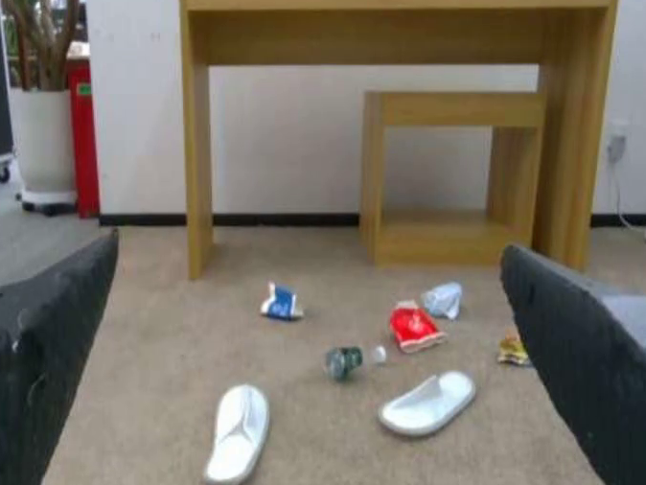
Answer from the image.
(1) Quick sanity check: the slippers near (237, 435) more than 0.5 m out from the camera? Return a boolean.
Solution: True
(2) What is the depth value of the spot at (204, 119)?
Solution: 1.70 m.
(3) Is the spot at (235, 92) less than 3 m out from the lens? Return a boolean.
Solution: True
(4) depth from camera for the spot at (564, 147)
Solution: 1.74 m.
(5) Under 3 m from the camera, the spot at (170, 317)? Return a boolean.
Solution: True
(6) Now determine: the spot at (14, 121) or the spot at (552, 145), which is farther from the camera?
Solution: The spot at (14, 121).
